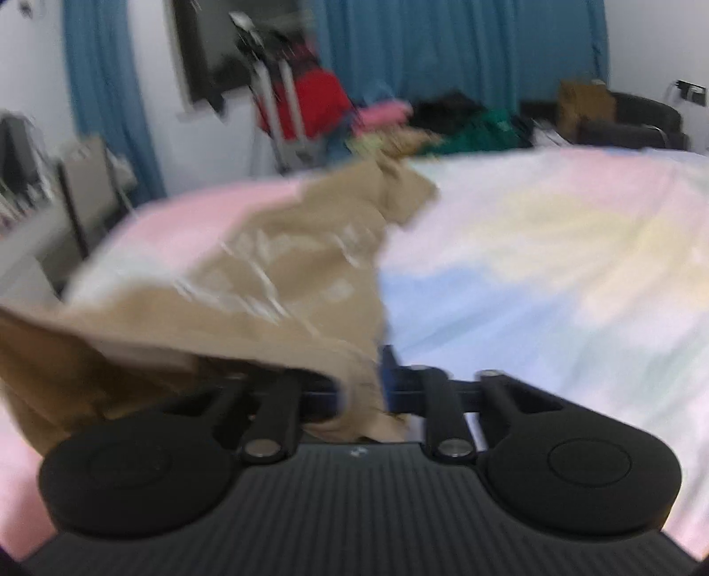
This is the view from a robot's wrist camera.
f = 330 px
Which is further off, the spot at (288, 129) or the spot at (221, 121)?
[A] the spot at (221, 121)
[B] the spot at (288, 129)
[A]
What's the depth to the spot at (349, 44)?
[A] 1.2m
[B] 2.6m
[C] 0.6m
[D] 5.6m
[A]
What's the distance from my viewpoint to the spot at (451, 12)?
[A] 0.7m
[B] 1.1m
[B]
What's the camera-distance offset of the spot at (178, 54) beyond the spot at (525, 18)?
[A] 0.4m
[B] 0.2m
[B]
